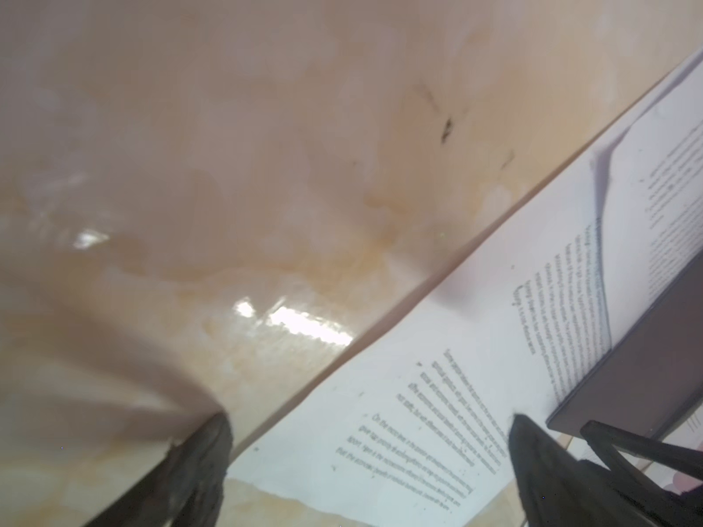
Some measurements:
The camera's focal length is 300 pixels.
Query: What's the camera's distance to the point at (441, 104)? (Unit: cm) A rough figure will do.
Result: 8 cm
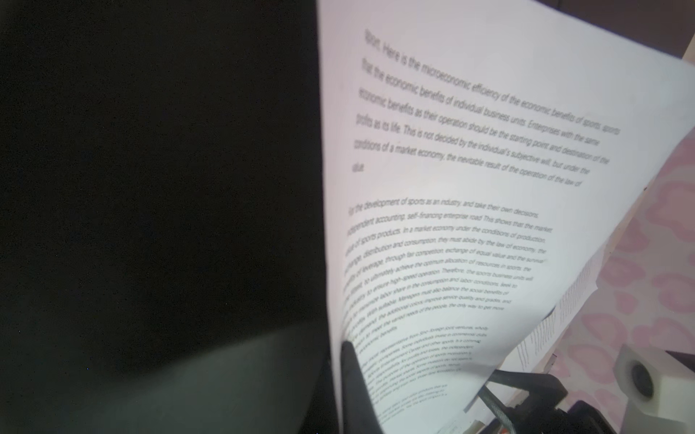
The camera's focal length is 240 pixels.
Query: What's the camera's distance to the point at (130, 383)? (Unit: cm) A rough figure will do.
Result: 8 cm
